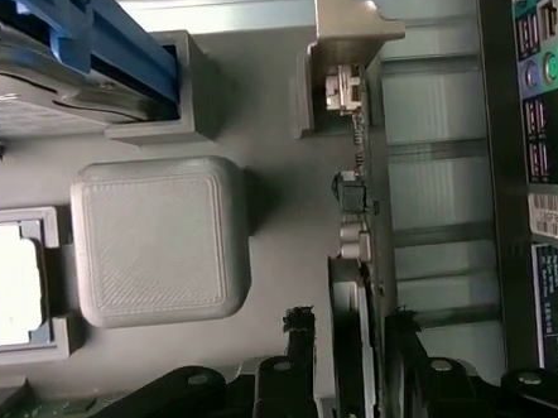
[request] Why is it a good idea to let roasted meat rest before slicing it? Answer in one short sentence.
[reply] Resting helps the meat hold on to its juices when it is cut.
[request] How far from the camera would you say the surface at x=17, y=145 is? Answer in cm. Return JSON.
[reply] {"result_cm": 22.7}
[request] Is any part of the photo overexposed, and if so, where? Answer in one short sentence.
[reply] Yes, the shiny square at the left edge is washed out to white by glare.
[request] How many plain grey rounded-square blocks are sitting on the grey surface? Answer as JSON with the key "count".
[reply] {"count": 1}
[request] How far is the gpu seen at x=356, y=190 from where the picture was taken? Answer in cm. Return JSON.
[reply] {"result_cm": 15.1}
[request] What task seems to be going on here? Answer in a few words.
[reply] Handling computer parts for assembly
